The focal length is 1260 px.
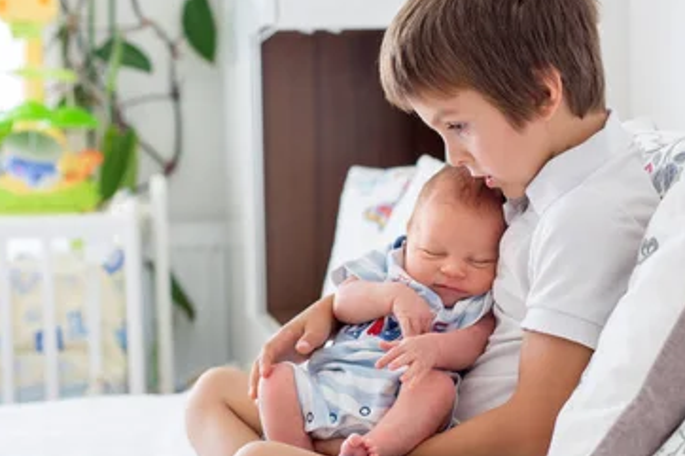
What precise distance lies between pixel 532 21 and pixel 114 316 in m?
1.60

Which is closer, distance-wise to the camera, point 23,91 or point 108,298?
point 108,298

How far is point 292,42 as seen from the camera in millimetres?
2551

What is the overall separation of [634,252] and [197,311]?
2.29 m

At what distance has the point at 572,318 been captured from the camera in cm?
108

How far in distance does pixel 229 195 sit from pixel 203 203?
114 mm

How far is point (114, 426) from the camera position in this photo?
5.39 ft

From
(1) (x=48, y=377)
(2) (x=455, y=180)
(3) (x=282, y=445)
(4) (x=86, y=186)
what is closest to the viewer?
(3) (x=282, y=445)

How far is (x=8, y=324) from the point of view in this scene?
236 cm

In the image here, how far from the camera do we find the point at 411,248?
1300mm

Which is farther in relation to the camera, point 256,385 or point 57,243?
point 57,243

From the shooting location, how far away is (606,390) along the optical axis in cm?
97

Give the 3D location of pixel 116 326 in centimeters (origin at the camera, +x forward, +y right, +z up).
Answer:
(257, -46, -20)

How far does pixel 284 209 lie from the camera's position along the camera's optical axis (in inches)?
102

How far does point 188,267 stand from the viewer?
3251 millimetres

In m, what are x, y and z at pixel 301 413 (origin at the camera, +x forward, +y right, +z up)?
(1.25, -0.04, -0.18)

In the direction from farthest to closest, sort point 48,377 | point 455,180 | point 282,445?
point 48,377
point 455,180
point 282,445

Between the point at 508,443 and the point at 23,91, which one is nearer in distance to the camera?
the point at 508,443

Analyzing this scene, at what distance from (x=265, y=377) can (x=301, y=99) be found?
1.35 m

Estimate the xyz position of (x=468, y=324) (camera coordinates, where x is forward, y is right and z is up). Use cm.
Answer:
(125, 12, -10)

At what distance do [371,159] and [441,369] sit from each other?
55.9 inches

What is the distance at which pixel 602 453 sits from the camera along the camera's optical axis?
96 cm

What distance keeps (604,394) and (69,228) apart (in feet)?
5.21
